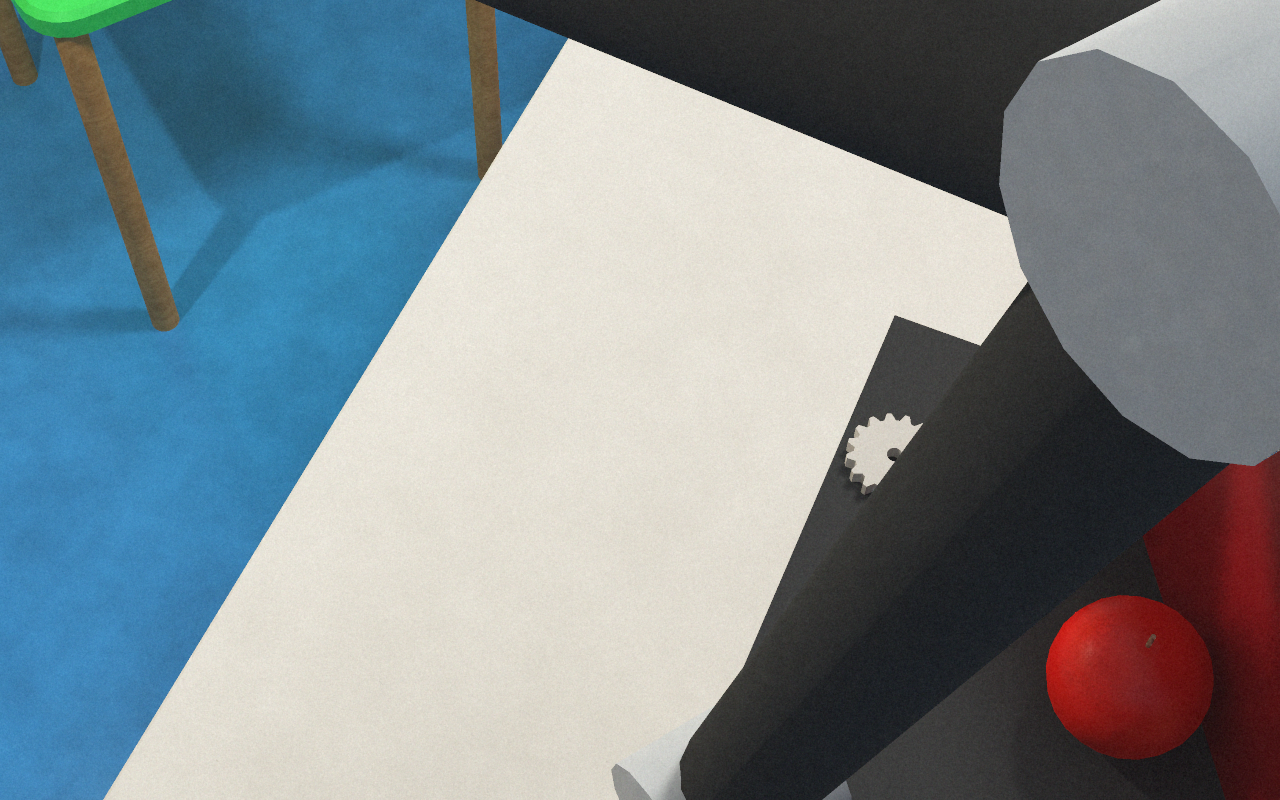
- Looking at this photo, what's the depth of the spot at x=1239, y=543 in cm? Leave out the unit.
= 87.2
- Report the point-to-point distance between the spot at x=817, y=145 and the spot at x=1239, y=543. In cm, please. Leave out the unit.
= 38.2
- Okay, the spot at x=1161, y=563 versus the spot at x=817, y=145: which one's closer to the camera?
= spot at x=1161, y=563
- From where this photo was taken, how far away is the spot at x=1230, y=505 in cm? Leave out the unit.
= 87.7
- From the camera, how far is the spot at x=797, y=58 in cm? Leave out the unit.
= 35.9
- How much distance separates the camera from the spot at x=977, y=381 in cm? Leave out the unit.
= 39.5
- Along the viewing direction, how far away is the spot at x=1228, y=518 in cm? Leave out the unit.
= 88.1
